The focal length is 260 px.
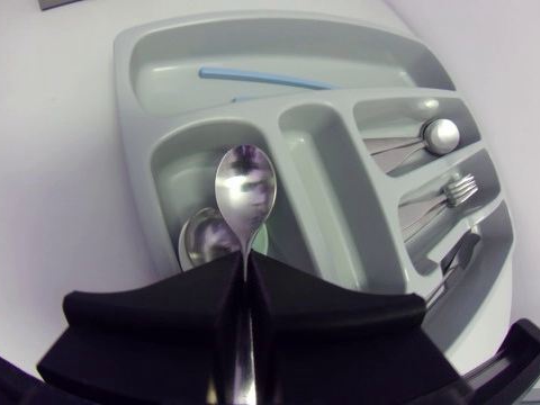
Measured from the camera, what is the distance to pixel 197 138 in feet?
0.40

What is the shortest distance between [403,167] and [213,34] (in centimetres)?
19.4

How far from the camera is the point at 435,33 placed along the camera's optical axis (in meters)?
0.36

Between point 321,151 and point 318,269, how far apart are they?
7.7 centimetres

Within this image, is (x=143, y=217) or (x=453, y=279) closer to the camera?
(x=143, y=217)

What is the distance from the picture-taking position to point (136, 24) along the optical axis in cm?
15.9

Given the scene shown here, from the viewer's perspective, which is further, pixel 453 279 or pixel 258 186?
pixel 453 279

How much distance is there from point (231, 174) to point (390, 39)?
24.9 centimetres

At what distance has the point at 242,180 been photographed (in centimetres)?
10.9

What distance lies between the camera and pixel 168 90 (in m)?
0.15

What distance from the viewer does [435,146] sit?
239 millimetres

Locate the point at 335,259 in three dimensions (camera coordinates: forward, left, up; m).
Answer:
(0.151, -0.041, -0.035)

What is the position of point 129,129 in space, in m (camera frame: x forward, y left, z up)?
(0.104, 0.066, 0.034)

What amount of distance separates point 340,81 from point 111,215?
0.22 meters

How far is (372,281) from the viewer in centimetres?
14.4

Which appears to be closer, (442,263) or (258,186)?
(258,186)

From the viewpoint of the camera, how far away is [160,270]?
9.7 cm
